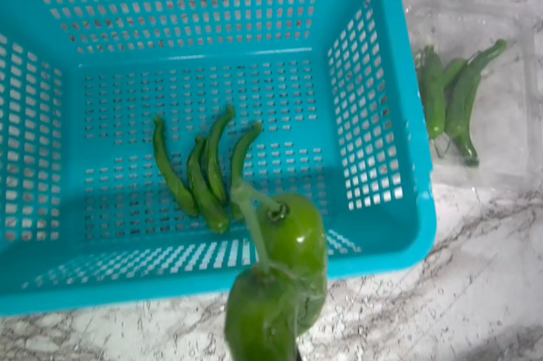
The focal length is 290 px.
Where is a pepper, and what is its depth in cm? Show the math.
Location: (176, 185)
Opposite edges: (154, 128), (189, 216)
Size in the image = √((189 - 154)² + (216 - 128)²) = 95 px
Real size ≈ 9.2 cm
Distance from the camera = focal length · real size / size in the image = 290 · 9.2 / 95 = 28.1 cm
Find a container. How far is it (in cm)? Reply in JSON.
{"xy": [459, 26], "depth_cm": 34.3}
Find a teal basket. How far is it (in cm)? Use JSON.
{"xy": [91, 37], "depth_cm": 29.5}
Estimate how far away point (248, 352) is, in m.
0.07
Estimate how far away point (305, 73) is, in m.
0.33
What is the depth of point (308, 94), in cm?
32.8
